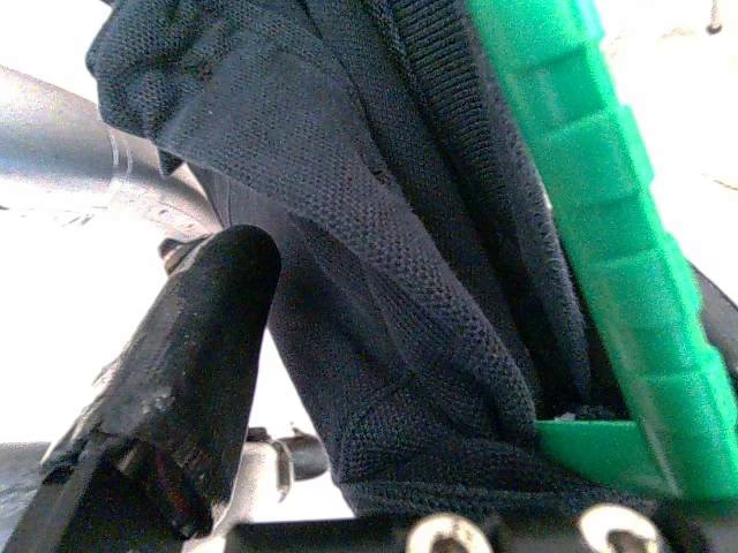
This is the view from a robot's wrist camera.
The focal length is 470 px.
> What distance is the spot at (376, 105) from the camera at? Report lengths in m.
Roughly 0.08 metres.
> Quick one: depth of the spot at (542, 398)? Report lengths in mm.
The depth is 76 millimetres.
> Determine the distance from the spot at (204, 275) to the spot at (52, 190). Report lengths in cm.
Roughly 26 centimetres in a straight line.
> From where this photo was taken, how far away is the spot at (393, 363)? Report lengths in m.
Estimated at 0.08 metres.
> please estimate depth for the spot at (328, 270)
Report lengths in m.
Somewhere near 0.09 metres.
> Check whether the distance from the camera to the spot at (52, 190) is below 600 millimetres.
yes
